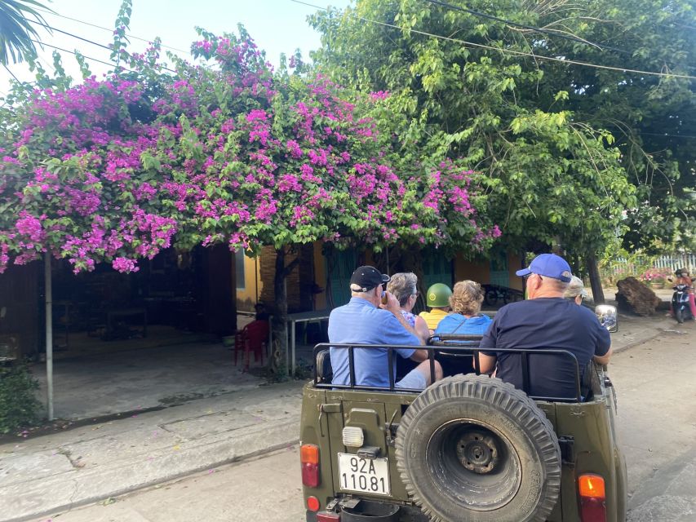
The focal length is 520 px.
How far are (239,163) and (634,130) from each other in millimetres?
9675

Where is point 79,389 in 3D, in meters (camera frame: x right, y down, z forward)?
(-3.85, 1.84, 7.50)

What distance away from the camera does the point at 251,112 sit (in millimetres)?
6793

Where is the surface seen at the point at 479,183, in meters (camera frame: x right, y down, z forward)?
(2.31, -1.36, 9.20)

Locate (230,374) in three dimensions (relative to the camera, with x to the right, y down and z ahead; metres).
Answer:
(-1.89, 1.83, 8.41)

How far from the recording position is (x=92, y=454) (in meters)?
5.07

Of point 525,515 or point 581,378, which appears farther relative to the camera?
point 581,378

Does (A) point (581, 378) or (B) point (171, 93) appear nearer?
(A) point (581, 378)

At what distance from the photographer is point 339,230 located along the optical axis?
24.0ft

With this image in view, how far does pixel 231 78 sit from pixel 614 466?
6.41m

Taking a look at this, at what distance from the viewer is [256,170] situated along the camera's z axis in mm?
6297

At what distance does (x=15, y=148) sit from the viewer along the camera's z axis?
17.4 ft

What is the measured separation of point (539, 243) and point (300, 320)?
8.76 meters

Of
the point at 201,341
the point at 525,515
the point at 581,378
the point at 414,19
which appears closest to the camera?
the point at 525,515

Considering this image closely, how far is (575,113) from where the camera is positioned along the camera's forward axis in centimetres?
1152

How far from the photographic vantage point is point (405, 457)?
2.57 m

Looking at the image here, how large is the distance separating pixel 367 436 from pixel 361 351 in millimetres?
521

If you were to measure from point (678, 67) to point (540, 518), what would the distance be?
1157 cm

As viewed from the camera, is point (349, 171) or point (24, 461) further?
point (349, 171)

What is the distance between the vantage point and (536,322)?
278cm

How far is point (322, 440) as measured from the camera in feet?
10.0

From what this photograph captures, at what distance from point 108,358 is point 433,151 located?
705 centimetres

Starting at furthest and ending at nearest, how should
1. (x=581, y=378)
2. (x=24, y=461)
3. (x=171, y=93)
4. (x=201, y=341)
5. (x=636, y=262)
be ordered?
(x=636, y=262), (x=201, y=341), (x=171, y=93), (x=24, y=461), (x=581, y=378)
